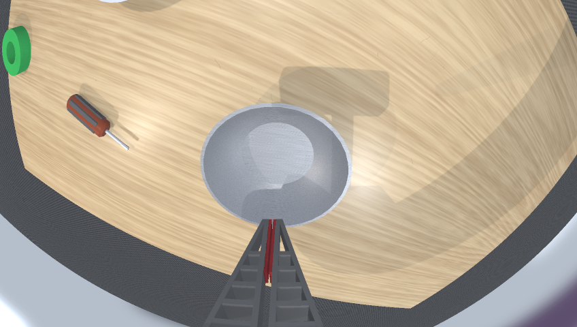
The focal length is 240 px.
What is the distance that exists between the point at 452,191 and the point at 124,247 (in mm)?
2574

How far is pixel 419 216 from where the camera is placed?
0.275 metres

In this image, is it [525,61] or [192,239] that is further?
[192,239]

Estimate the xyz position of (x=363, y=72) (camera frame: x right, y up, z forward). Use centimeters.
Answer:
(6.2, 7.5, 18.3)

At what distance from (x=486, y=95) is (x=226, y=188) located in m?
0.284

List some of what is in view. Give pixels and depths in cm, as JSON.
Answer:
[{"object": "screwdriver", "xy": [90, 118], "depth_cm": 18.9}, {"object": "bowl", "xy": [275, 164], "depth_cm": 23.2}]

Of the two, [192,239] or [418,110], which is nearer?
[418,110]

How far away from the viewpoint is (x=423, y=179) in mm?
242

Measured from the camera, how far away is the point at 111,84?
7.42 inches

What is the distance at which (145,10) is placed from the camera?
0.498ft

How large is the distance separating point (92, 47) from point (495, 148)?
1.511 ft

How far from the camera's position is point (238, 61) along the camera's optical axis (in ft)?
0.595

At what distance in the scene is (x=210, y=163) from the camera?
0.204 metres

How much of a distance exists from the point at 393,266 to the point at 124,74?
17.60 inches

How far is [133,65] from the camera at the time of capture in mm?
179

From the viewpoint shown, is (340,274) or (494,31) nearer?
(494,31)

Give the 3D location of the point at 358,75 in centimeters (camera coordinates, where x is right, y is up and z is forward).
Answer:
(5.9, 7.3, 18.5)

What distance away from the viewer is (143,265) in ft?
6.665
